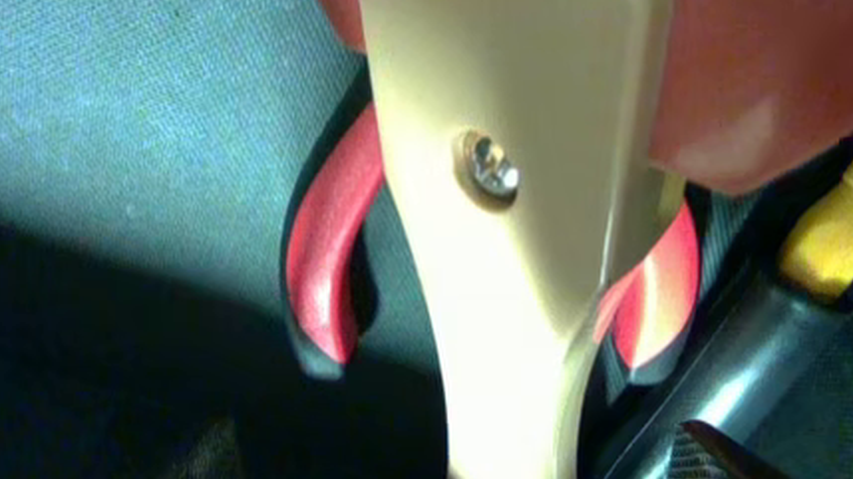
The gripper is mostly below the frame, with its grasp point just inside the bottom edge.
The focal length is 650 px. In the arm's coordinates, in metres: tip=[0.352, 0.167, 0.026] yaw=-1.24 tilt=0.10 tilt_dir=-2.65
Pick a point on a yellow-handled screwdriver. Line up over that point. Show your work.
Yellow-handled screwdriver: at (836, 239)
Spot straight below the gripper: (449, 416)
Error right in the picture ≈ 0.062 m
Error up in the picture ≈ 0.025 m
Picture right, in the arm's axes = (cos(yaw), sin(yaw)) = (cos(-1.24), sin(-1.24)) = (0.325, -0.946)
Picture up, in the arm's axes = (-sin(yaw), cos(yaw)) = (0.946, 0.325)
Move = error right × picture right + error up × picture up = 0.062 × (0.325, -0.946) + 0.025 × (0.946, 0.325) = (0.044, -0.051) m
New position = tip + move = (0.352, 0.167) + (0.044, -0.051) = (0.396, 0.116) m
Length of the move = √(0.044² + (-0.051)²) = 0.067 m
Already lined up (within 0.02 m)? 0.067 ≥ 0.02, so no
